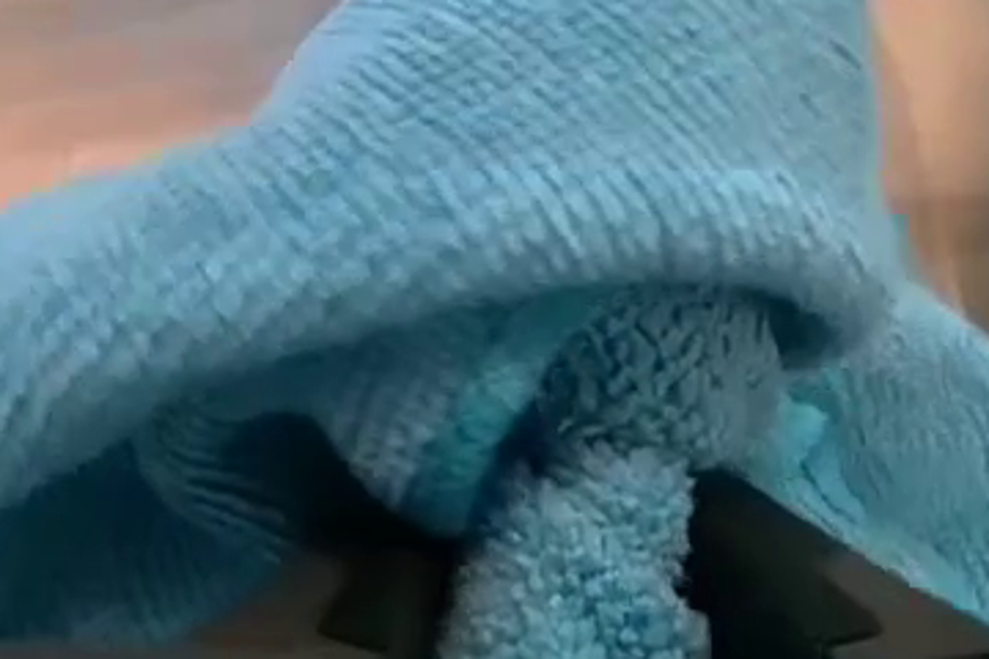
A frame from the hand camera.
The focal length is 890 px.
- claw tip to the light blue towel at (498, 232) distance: 0.044 m.
